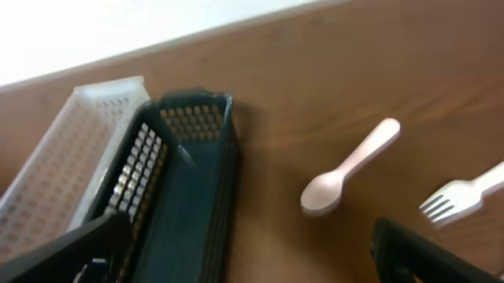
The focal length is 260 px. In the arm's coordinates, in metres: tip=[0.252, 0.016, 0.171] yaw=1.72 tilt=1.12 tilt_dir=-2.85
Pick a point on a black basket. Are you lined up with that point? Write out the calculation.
Black basket: at (181, 181)
Where the gripper would land if lowered vertically: below the image
Offset right in the image ≈ -0.145 m
Offset up in the image ≈ 0.134 m
Image right, in the arm's axes = (cos(yaw), sin(yaw)) = (cos(1.72), sin(1.72)) = (-0.149, 0.989)
Image up, in the arm's axes = (-sin(yaw), cos(yaw)) = (-0.989, -0.149)
Move = offset right × image right + offset up × image up = -0.145 × (-0.149, 0.989) + 0.134 × (-0.989, -0.149) = (-0.111, -0.163) m
New position = tip + move = (0.252, 0.016) + (-0.111, -0.163) = (0.141, -0.147) m
Length of the move = √((-0.111)² + (-0.163)²) = 0.197 m
Lined up (within 0.02 m)? 0.197 ≥ 0.02, so no
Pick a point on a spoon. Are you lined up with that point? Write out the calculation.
Spoon: at (346, 170)
Where the gripper would land if lowered vertically: below the image
Offset right in the image ≈ 0.061 m
Offset up in the image ≈ 0.122 m
Image right, in the arm's axes = (cos(yaw), sin(yaw)) = (cos(1.72), sin(1.72)) = (-0.149, 0.989)
Image up, in the arm's axes = (-sin(yaw), cos(yaw)) = (-0.989, -0.149)
Move = offset right × image right + offset up × image up = 0.061 × (-0.149, 0.989) + 0.122 × (-0.989, -0.149) = (-0.130, 0.042) m
New position = tip + move = (0.252, 0.016) + (-0.130, 0.042) = (0.122, 0.058) m
Length of the move = √((-0.130)² + 0.042²) = 0.137 m
Lined up (within 0.02 m)? 0.137 ≥ 0.02, so no
